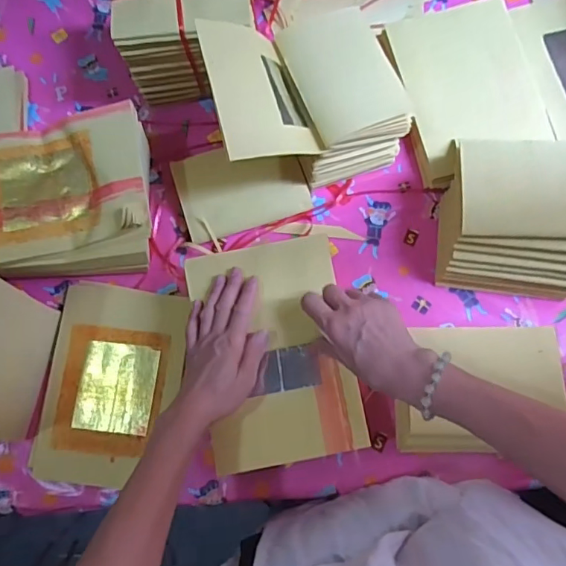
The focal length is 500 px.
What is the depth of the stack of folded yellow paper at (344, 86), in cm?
62.2
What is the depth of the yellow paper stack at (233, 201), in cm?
65.5
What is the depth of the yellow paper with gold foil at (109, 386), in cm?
61.2
